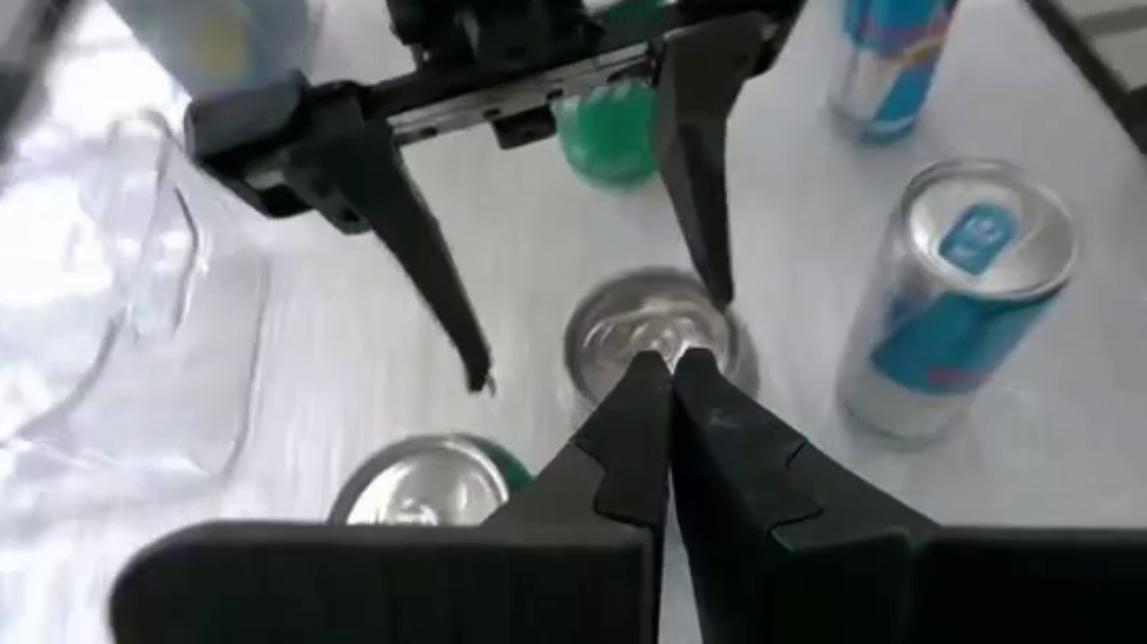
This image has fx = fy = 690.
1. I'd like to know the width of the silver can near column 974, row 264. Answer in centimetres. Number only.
4.9
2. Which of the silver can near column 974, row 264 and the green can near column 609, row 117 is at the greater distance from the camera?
green can
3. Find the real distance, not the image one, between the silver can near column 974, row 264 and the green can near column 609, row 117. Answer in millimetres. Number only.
203
